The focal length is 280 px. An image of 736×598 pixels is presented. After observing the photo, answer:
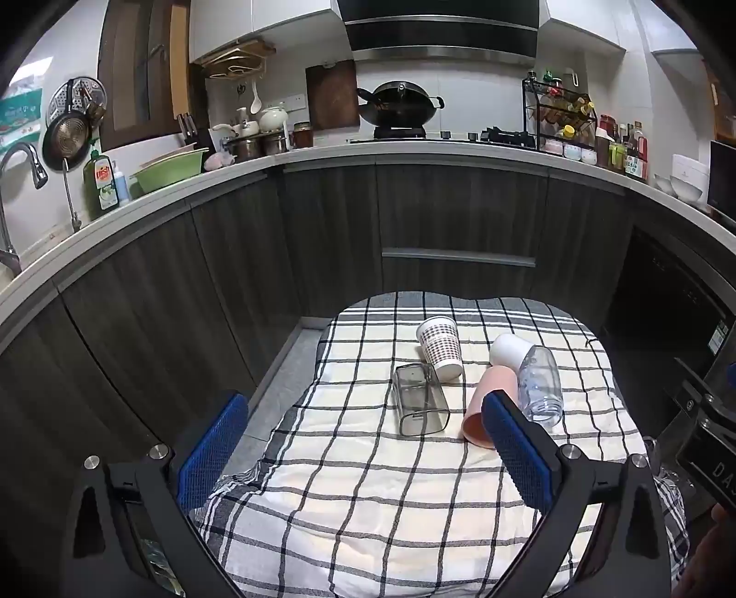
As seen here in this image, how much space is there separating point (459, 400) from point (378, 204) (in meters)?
0.746

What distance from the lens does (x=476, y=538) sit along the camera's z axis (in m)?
0.227

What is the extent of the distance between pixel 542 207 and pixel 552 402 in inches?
30.36

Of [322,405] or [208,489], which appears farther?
[322,405]

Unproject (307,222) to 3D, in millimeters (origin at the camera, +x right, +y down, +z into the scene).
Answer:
(-217, -343, 1036)

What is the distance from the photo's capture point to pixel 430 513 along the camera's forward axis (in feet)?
0.870

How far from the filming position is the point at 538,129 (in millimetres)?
872

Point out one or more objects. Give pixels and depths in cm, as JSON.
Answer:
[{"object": "floor", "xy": [285, 368], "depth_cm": 114.8}, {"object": "white cup", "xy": [506, 351], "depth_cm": 41.0}, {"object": "checked cloth", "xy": [368, 506], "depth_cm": 28.0}, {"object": "smoky square cup", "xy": [420, 398], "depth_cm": 41.6}, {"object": "worktop", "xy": [414, 147], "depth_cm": 77.5}, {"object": "patterned paper cup", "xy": [439, 347], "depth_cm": 43.2}]

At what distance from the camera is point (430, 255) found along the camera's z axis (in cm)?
100.4

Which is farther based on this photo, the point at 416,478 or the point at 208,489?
the point at 416,478

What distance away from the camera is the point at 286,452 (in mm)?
347

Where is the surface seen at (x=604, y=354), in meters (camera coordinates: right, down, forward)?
(0.502, 0.090, 0.426)

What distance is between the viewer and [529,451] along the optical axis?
0.225 feet

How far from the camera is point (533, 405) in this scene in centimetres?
32.6

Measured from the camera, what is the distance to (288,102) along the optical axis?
120.4 centimetres

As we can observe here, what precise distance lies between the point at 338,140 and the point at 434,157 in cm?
75.3

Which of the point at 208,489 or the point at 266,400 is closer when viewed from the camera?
the point at 208,489

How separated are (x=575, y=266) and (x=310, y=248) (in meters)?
1.064
